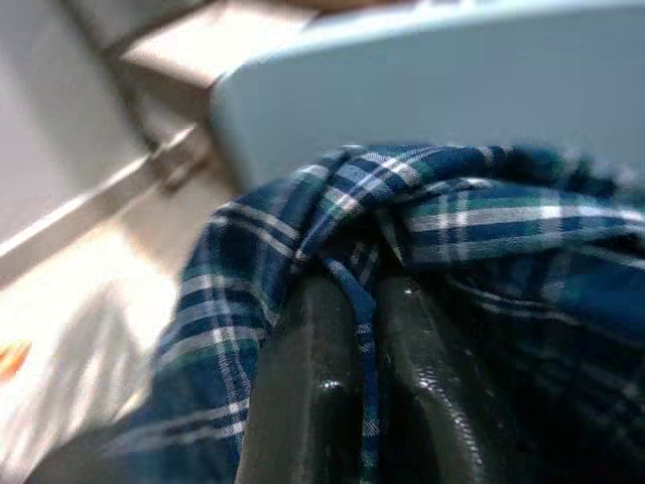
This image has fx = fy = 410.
**camera to the spot at pixel (367, 232) distance pls
A: 7 inches
B: 3 inches**
B

**I want to know how far the spot at pixel (308, 133) is from the camera.
A: 6 inches
B: 3 inches
C: 11 inches**
C

**Distance of the spot at pixel (410, 198) from the lens?
A: 2 inches
B: 6 inches
C: 11 inches
D: 3 inches**
D

**In this image, is the spot at pixel (260, 146) over 6.4 inches away from the camera?
A: Yes
B: No**
A

